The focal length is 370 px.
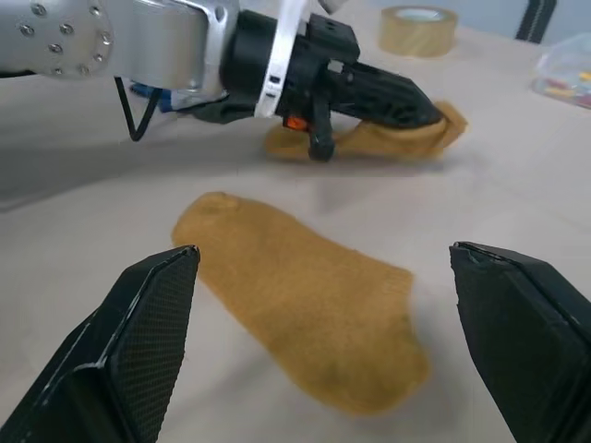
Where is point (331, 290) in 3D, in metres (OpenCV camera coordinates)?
(0.023, 0.037, 0.198)

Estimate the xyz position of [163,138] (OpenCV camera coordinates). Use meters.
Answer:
(-0.116, -0.077, 0.334)

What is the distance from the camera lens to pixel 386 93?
24.2 centimetres

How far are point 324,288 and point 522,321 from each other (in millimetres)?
135

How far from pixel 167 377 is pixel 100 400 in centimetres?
2.0

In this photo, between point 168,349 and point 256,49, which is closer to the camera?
point 168,349

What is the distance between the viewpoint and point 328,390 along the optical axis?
0.533ft

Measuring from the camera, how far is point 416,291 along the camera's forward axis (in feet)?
0.677

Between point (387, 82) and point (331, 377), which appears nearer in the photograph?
point (331, 377)

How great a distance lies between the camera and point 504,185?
277 millimetres

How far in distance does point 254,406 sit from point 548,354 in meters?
0.127

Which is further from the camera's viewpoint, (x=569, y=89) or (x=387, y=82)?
(x=569, y=89)

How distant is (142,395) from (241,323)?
0.128 meters

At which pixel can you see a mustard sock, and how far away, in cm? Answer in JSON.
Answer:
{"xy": [388, 140], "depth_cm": 27.0}

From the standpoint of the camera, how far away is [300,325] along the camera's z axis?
185mm

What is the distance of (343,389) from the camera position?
0.532 feet

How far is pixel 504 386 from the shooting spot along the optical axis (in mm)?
72

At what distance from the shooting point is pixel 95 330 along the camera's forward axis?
0.202 feet
